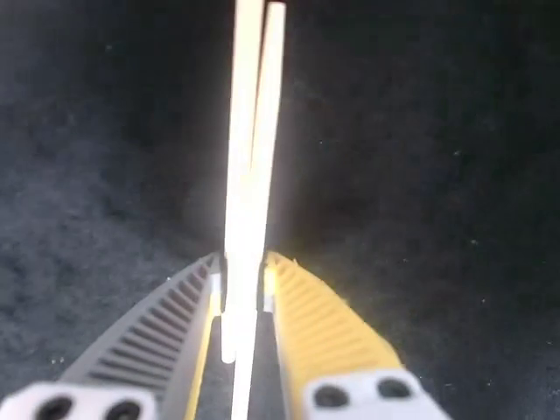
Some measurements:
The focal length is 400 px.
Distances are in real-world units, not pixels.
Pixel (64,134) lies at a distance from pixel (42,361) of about 3.3 inches.
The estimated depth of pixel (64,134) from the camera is 4.1 inches.
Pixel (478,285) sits 5.0 inches from the camera.
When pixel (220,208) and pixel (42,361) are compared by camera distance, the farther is pixel (42,361).
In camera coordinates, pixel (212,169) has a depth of 4.3 inches.
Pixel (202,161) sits 4.2 inches from the camera.
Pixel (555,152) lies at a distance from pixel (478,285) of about 1.8 inches.
